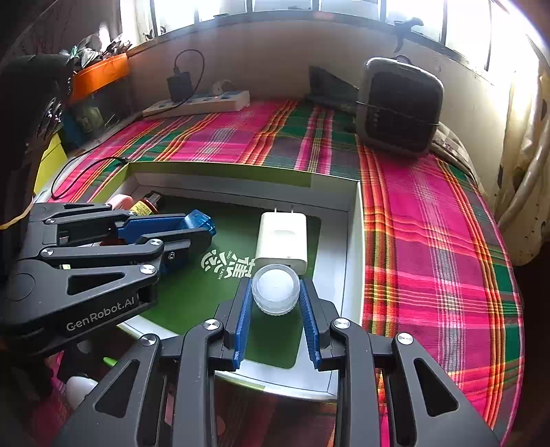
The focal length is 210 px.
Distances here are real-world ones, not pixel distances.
Distance (the point at (176, 349), the point at (301, 109)):
0.41 meters
nearer to lens (the point at (301, 109) / the point at (176, 349)):
The point at (176, 349)
the point at (139, 80) depth:
0.41 meters
the point at (312, 274) depth:
0.14 meters
distance camera to the point at (279, 272):
0.12 meters
spatial distance the point at (426, 189) to the point at (139, 80):
0.73 meters
the point at (426, 189) camera distance:
0.21 meters
range the point at (279, 272) to the point at (312, 274):
0.03 meters
